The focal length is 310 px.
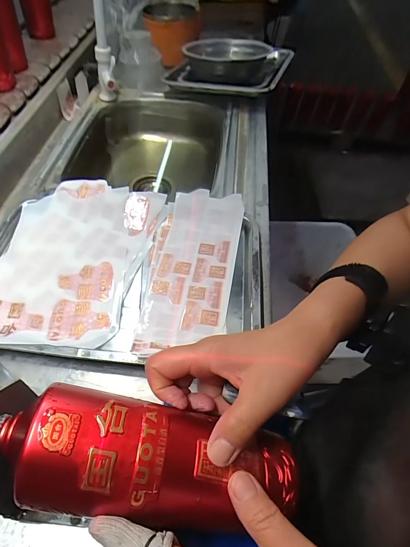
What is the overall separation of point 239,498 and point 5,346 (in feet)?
0.997

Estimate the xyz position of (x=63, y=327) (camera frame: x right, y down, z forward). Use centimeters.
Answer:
(-17.7, 6.9, 36.7)

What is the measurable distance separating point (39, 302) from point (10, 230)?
5.90 inches

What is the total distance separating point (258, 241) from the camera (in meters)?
0.491

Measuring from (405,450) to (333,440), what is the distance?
0.227ft

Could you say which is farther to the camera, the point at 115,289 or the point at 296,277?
the point at 296,277

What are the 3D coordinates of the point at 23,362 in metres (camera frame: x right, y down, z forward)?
(-0.216, 0.106, 0.334)

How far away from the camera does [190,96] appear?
85.4cm

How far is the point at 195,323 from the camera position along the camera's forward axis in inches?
15.18

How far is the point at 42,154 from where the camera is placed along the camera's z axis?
2.333ft

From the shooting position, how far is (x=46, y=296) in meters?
0.403

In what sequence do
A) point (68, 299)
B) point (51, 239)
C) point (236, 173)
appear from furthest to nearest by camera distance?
point (236, 173)
point (51, 239)
point (68, 299)

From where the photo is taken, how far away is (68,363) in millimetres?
339

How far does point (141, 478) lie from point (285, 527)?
0.278ft

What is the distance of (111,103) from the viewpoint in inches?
33.44

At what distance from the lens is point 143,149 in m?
0.814

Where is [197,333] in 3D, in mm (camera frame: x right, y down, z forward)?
(-12, 78, 379)

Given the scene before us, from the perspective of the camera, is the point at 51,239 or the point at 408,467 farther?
the point at 51,239

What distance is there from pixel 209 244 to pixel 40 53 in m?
0.803

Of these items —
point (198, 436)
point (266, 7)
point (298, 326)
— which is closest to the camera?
point (198, 436)

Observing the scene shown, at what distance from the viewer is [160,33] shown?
90.5cm

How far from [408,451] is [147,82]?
0.929 meters

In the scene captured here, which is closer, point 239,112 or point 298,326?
point 298,326
